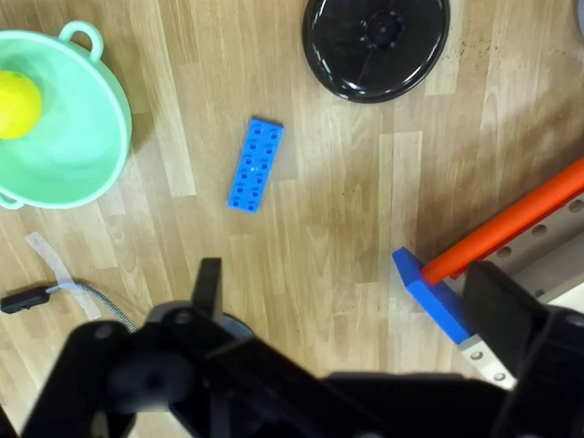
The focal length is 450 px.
The distance from the camera to the blue brick seen at (x=255, y=165) is 439 mm.
From where the picture was taken, pixel (x=9, y=412) is about 623 mm away.
Pixel (x=93, y=83) appears at a camera distance of 401 mm.
Given pixel (x=146, y=328) and pixel (x=521, y=384), the farther one from the lens is pixel (x=146, y=328).
By my estimate, pixel (x=157, y=151) is 439 mm from the camera.
The estimated depth of pixel (x=99, y=159) from the camera is 429 mm.
A straight line from pixel (x=9, y=412) to the blue brick seen at (x=255, y=165) would be 536 mm long.
